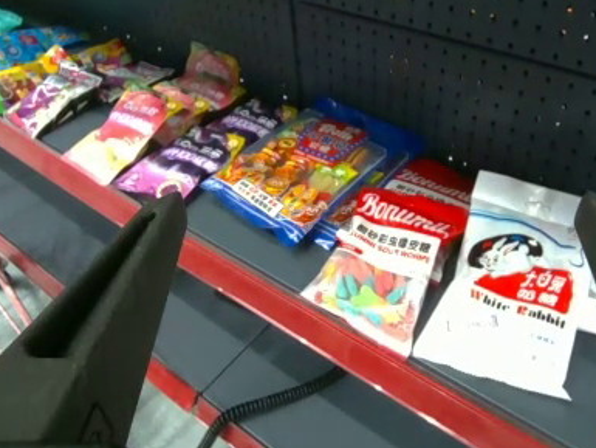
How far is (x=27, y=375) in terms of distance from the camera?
77 mm

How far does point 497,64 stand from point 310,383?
59.7 centimetres

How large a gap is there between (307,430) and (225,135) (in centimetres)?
48.8

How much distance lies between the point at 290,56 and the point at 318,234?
0.998 ft

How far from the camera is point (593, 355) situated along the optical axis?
1.450ft

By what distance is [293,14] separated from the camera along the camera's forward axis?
693 mm

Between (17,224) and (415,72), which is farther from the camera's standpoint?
(17,224)

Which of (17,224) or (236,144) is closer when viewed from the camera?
(236,144)

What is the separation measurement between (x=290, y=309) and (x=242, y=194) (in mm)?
155

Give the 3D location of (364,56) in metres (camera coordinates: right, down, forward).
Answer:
(0.087, -0.216, 0.654)

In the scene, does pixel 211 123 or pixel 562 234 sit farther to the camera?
pixel 211 123

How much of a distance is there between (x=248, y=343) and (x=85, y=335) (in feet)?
2.91

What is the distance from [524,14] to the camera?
1.626ft

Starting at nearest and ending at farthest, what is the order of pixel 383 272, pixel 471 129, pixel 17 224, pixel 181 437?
pixel 383 272 < pixel 471 129 < pixel 181 437 < pixel 17 224

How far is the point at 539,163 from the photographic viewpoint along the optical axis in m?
0.57

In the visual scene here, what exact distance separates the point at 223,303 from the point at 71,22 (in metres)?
0.66

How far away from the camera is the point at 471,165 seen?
0.64 m

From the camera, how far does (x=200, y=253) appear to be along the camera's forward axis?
0.60 m

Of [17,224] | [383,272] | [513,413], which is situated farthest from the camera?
[17,224]

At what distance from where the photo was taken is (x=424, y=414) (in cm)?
46.7

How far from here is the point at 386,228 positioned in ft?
1.75

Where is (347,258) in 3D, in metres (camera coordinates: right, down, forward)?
(0.053, 0.037, 0.528)

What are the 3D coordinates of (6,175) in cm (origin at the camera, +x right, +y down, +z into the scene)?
(-72.3, -11.9, 133.1)
